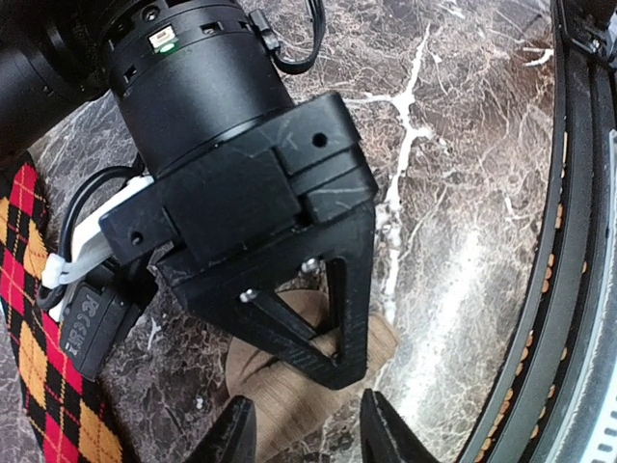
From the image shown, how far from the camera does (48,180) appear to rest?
0.681 ft

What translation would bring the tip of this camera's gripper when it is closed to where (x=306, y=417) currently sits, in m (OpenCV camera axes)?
(0.000, 0.023, 0.032)

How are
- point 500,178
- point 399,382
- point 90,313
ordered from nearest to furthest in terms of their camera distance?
point 90,313 < point 399,382 < point 500,178

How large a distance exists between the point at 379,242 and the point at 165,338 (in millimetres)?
128

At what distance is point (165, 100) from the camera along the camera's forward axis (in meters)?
0.083

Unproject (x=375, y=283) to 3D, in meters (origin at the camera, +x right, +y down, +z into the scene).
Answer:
(0.039, 0.026, 0.166)

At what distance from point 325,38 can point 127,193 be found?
20.5cm

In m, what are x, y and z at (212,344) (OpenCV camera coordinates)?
(-0.046, 0.059, 0.163)

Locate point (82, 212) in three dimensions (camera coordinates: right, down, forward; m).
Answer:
(-0.150, -0.014, 0.195)

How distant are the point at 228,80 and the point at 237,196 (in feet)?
0.128

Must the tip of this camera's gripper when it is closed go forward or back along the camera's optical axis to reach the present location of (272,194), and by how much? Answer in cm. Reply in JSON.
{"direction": "back", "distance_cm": 2.4}

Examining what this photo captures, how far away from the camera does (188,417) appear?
151 mm

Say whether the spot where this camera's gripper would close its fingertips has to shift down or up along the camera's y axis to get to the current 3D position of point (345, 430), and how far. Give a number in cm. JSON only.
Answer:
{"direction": "down", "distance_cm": 4.4}

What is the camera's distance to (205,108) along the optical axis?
0.083 m

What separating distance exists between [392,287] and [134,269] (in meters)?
0.122

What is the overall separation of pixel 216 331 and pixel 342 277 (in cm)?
9.0

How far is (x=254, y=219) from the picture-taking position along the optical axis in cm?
6.9

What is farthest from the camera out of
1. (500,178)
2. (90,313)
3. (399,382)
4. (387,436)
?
(500,178)

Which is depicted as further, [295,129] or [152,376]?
[152,376]

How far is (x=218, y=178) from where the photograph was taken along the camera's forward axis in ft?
0.216

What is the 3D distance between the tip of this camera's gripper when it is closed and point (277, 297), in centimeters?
4.5

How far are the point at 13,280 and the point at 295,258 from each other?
22.8cm

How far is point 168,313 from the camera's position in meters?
0.169

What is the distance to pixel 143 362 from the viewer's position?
0.530 ft

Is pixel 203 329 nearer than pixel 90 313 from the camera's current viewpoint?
No

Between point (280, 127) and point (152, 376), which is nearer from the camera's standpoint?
point (280, 127)

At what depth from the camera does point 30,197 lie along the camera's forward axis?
19.6 cm
